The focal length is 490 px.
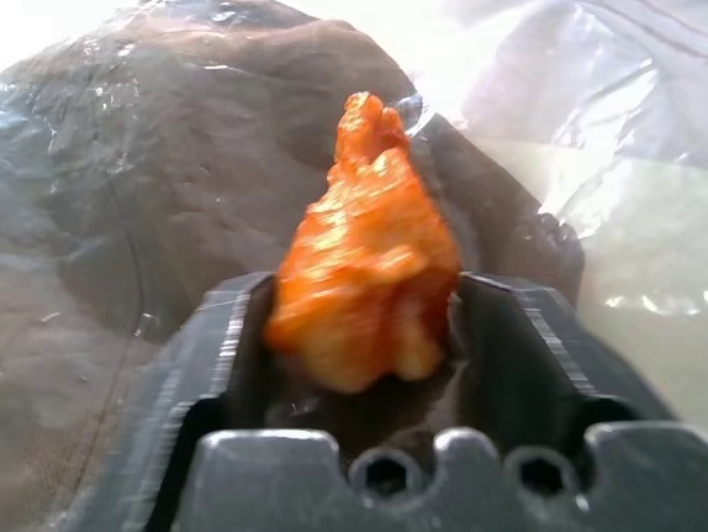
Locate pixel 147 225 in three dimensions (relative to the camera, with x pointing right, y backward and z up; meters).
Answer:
(-0.052, -0.119, 0.010)

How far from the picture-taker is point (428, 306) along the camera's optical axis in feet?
0.302

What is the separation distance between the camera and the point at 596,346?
66mm

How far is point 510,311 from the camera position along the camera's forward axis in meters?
0.077

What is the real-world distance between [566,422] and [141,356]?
0.085m

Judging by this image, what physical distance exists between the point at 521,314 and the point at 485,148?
0.258ft

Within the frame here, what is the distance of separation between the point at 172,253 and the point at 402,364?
0.062 meters

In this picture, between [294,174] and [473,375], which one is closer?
[473,375]

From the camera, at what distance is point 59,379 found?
0.316ft

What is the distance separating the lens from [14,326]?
0.335ft

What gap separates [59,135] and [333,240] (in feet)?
0.338

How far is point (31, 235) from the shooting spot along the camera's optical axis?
0.121 meters

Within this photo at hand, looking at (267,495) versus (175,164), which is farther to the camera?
(175,164)

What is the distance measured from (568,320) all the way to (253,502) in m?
0.049

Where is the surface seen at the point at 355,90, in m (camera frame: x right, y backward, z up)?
(0.001, -0.144, 0.052)

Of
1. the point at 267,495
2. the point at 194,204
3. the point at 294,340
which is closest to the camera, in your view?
the point at 267,495

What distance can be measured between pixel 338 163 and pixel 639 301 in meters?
0.073

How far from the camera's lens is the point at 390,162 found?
9.9cm

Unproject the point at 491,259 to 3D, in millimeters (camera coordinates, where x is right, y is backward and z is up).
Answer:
(34, -119, 2)

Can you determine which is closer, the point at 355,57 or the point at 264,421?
the point at 264,421

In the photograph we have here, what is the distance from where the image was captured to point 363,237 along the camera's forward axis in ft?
0.283

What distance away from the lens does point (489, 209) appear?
4.94 inches

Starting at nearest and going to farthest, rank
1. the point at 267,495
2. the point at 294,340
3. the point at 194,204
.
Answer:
the point at 267,495 → the point at 294,340 → the point at 194,204
